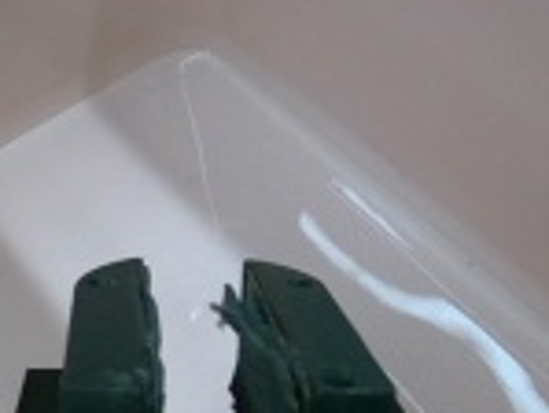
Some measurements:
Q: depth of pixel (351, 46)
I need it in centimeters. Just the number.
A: 25.2
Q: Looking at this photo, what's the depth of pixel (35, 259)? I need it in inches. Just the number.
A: 10.0
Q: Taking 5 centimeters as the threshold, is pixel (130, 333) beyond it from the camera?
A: Yes.
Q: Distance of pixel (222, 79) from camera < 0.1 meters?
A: No.
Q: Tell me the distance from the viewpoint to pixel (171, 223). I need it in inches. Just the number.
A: 10.3
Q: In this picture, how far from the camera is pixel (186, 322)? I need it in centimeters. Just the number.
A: 23.7
